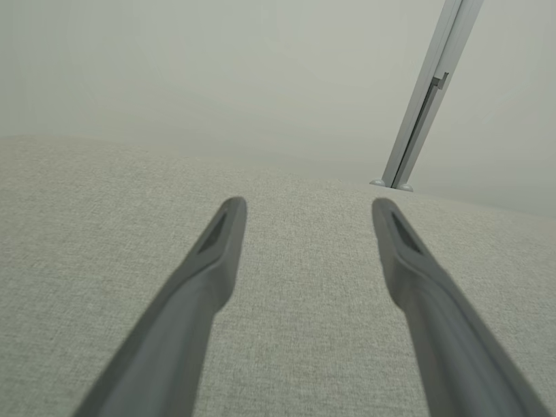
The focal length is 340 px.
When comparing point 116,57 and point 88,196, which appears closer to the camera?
point 88,196

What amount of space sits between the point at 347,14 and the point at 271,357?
0.60m

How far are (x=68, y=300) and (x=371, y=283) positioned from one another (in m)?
0.21

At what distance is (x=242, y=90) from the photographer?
0.68 metres

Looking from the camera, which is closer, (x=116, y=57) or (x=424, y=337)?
(x=424, y=337)

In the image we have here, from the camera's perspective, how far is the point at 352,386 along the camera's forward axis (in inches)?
8.03

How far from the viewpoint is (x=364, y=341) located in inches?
9.00

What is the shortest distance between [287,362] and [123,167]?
0.944ft

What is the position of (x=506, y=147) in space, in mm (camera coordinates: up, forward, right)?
(136, 684, 513)

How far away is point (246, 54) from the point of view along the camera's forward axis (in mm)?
642

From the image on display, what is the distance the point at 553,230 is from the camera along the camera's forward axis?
0.42m

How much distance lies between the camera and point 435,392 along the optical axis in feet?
0.20

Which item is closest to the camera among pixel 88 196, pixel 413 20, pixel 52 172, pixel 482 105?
pixel 88 196

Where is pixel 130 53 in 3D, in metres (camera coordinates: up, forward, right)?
(0.305, 0.665, -0.288)

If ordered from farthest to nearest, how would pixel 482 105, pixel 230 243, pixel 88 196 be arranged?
pixel 482 105
pixel 88 196
pixel 230 243

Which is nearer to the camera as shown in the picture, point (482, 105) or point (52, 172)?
point (52, 172)

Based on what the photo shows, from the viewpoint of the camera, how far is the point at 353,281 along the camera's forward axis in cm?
27.4

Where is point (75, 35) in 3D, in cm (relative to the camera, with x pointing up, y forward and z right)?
(33.5, 65.8, -38.9)

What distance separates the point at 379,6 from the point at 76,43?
586mm

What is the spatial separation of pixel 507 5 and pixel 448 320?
2.409 feet

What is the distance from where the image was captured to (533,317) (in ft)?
0.86

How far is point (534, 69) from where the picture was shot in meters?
0.59

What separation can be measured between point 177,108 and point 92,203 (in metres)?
0.45
